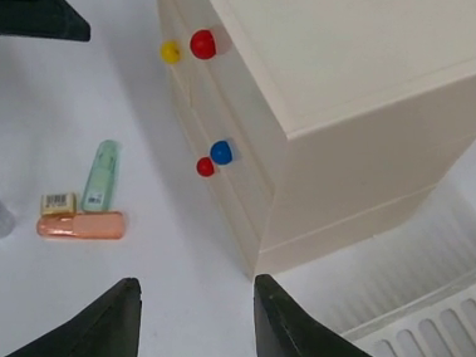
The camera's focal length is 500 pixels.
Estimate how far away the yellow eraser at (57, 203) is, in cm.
50.0
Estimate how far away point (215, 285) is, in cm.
46.8
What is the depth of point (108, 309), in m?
0.11
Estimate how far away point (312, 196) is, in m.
0.33
